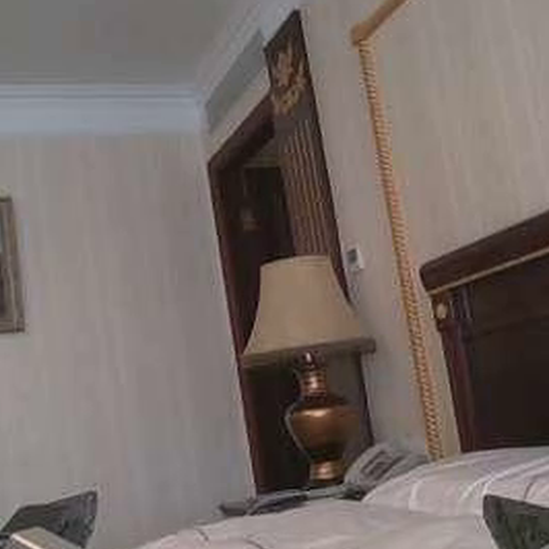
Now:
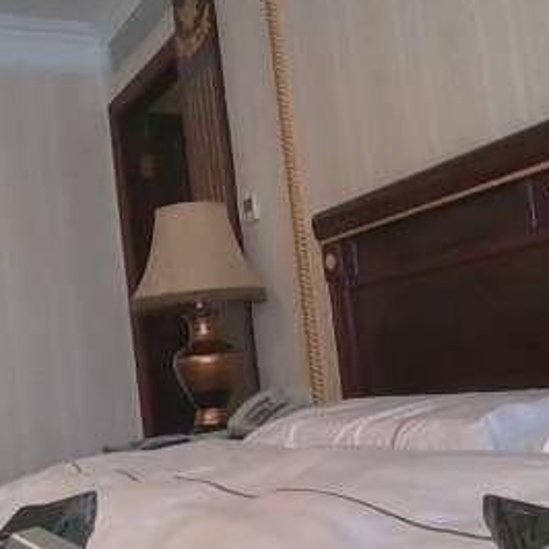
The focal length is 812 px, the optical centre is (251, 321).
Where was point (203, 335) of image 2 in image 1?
[314, 389]
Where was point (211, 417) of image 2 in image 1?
[326, 471]
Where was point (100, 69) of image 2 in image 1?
[197, 128]
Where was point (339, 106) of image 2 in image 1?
[441, 154]
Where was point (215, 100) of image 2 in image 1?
[314, 153]
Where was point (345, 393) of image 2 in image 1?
[465, 445]
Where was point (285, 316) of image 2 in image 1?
[397, 368]
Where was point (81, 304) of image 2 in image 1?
[189, 359]
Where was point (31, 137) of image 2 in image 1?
[135, 199]
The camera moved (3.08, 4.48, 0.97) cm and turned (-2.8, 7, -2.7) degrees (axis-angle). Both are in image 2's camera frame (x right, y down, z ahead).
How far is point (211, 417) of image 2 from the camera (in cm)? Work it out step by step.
Same point in image 1: (326, 471)
Lens distortion: small
Without the rotation = (326, 471) rotated by (2.8, -7, 2.7) degrees = (220, 431)
Parallax in y = 431 - 417 = 14 px
Pixels from centre = 431 - 321 = 110 px
Depth = (focal length · move down - pixels from centre · move ahead) / parallax = (812 · 4.48 - 110 · 0.97) / 14 = (3637.76 - 106.7) / 14 = 3531.06 / 14 = 252.2 cm
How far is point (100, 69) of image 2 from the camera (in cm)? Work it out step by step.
Same point in image 1: (197, 128)
Lens distortion: small
Without the rotation = (197, 128) rotated by (2.8, -7, 2.7) degrees = (105, 77)
Parallax in y = 77 - 69 = 8 px, too small to triangulate
Estimated depth ≈ 390.8 cm
